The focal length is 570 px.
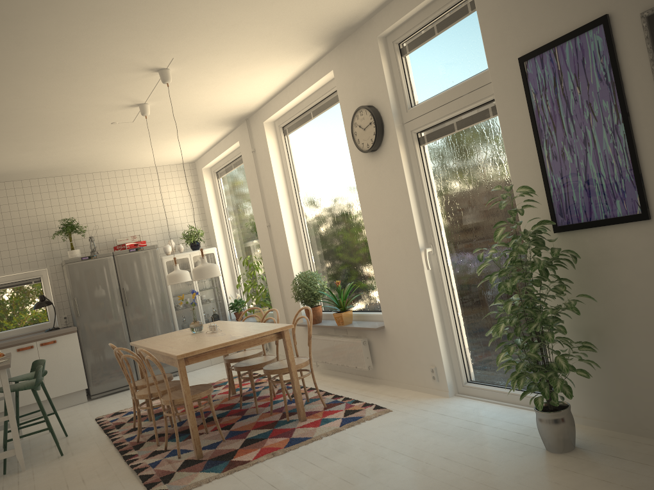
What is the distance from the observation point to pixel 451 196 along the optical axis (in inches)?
158

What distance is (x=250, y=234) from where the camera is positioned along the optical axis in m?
7.51

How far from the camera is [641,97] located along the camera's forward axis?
104 inches

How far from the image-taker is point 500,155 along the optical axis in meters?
3.57

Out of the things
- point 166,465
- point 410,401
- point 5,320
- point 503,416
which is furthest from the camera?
point 5,320

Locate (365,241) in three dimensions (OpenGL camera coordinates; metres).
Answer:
(0.35, 0.04, -5.16)

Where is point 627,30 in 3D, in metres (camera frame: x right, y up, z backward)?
(1.40, 1.00, -2.64)

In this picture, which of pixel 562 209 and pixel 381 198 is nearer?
pixel 562 209

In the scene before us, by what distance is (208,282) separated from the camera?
7868 millimetres

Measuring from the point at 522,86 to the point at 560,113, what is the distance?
0.31m

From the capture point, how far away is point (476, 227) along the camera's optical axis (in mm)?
3857

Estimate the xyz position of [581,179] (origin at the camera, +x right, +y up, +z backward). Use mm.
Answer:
(1326, 341, -2963)

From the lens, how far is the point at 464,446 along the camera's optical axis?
327cm

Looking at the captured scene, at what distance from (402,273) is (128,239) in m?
4.38

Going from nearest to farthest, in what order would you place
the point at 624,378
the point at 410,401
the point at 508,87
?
1. the point at 624,378
2. the point at 508,87
3. the point at 410,401

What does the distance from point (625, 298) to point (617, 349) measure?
0.29 meters

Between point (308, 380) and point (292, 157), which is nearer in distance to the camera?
point (308, 380)

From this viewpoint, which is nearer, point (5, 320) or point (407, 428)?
point (407, 428)

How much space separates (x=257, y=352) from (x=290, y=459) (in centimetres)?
192

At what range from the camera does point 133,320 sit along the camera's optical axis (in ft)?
23.9

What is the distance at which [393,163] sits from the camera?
14.2ft

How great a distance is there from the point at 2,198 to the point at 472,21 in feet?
20.4

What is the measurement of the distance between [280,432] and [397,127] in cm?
242
